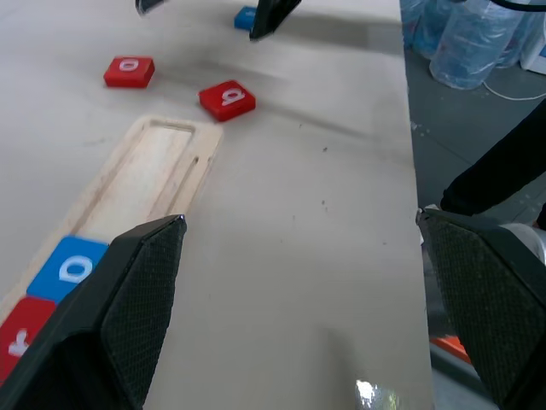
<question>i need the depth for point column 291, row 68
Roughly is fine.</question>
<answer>28 centimetres</answer>
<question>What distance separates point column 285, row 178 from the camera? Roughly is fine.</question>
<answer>20 centimetres</answer>
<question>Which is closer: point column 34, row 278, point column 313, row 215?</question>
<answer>Point column 34, row 278</answer>
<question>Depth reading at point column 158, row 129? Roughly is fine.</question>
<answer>22 centimetres</answer>
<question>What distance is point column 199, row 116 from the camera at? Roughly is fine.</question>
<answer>23 centimetres</answer>
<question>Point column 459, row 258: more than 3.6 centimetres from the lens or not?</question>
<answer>Yep</answer>
